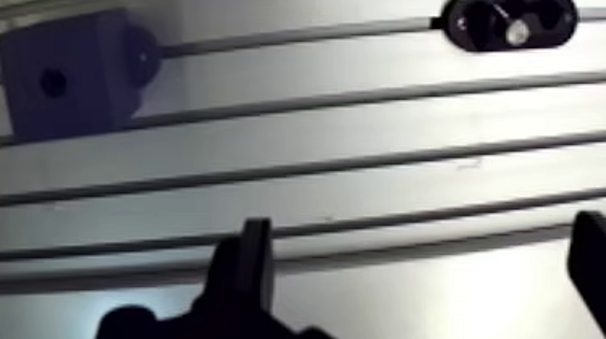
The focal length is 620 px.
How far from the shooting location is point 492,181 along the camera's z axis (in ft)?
1.557

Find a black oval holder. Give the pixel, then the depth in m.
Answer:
[508,2], 0.419 m

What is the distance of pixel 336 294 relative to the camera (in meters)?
0.494

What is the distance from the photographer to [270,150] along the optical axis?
1.519 feet

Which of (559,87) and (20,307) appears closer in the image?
(559,87)

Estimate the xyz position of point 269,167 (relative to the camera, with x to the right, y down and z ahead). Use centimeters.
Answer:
(-2.5, -0.2, 46.7)

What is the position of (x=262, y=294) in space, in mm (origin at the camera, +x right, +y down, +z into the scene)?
(-9, 28, 137)

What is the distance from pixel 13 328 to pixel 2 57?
0.849 feet

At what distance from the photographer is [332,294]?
494 millimetres

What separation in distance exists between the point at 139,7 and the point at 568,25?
1.029 feet

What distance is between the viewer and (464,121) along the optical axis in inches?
18.05

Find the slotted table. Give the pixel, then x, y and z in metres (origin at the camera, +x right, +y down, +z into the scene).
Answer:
[361, 181], at (0.044, 0.009, 0.472)

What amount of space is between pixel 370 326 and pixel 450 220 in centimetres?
11.1

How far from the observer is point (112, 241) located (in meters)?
0.484

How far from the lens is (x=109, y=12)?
39.4 centimetres

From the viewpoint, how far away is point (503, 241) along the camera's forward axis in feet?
1.593

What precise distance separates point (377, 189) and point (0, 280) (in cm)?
33.5

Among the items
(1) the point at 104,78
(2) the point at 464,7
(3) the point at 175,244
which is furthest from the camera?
(3) the point at 175,244

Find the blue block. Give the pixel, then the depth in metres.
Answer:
(67, 76), 0.371 metres

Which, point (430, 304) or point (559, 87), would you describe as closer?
point (559, 87)
